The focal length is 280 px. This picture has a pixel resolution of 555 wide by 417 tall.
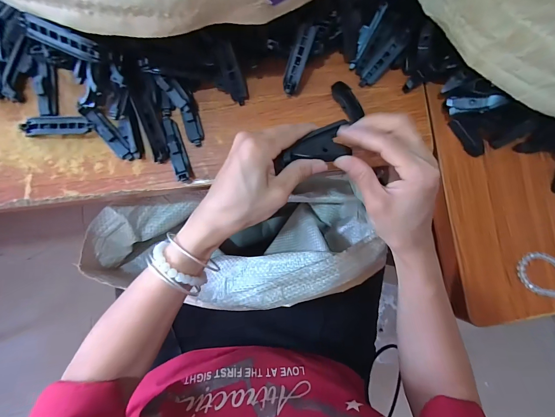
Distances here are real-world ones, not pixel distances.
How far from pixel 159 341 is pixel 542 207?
1.533 ft

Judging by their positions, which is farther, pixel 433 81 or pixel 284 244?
pixel 284 244

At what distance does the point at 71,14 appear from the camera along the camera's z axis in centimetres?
21.9

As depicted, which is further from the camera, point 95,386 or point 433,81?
point 433,81

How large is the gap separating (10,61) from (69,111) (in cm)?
6.9

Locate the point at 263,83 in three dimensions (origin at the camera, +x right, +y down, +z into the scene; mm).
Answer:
(-17, -148, 331)

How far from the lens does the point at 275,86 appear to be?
1.093ft

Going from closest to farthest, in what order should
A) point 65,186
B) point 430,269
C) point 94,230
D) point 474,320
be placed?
1. point 430,269
2. point 65,186
3. point 474,320
4. point 94,230

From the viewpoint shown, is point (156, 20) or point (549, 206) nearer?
point (156, 20)

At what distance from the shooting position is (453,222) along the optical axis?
1.109 ft

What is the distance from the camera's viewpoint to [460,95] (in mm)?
330

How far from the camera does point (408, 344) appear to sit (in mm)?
306

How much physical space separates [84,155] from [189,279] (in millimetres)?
189

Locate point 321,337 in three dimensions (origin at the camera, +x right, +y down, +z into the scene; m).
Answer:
(0.063, 0.185, 0.407)

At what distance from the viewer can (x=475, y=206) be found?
1.119 ft

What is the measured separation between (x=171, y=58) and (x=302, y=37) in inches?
5.27

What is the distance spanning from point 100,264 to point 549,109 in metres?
0.56

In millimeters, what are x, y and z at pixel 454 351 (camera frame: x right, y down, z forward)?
(174, 141, 281)

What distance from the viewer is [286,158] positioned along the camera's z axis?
24.6cm

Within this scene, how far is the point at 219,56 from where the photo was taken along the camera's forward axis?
0.944 feet

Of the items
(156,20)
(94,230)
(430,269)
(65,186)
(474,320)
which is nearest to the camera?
(156,20)

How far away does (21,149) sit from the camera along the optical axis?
29.8 cm

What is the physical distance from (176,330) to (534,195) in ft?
1.65
